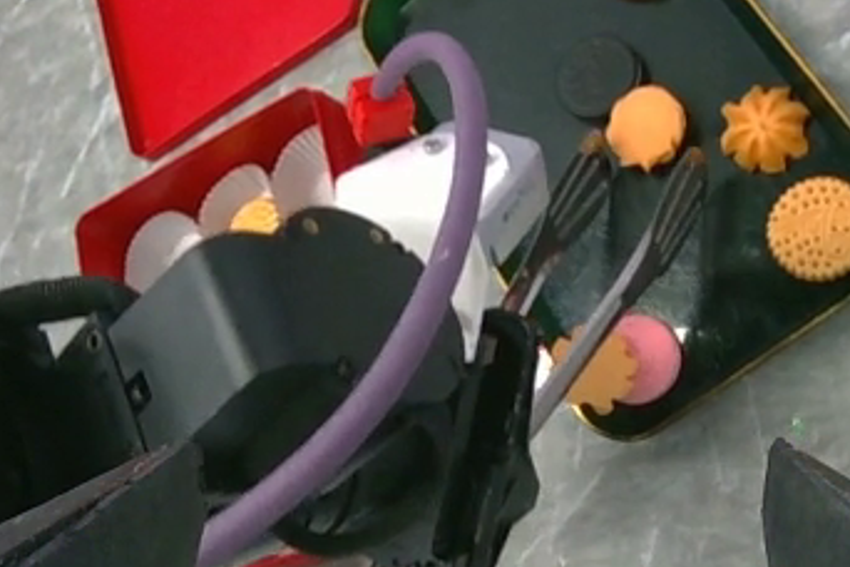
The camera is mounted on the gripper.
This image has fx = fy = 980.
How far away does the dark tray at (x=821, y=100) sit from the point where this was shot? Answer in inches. 17.7 in
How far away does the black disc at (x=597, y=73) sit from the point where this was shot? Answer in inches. 20.4 in
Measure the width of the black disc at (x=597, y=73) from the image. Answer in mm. 46 mm
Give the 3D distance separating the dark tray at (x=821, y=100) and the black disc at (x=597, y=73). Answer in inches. 4.8 in
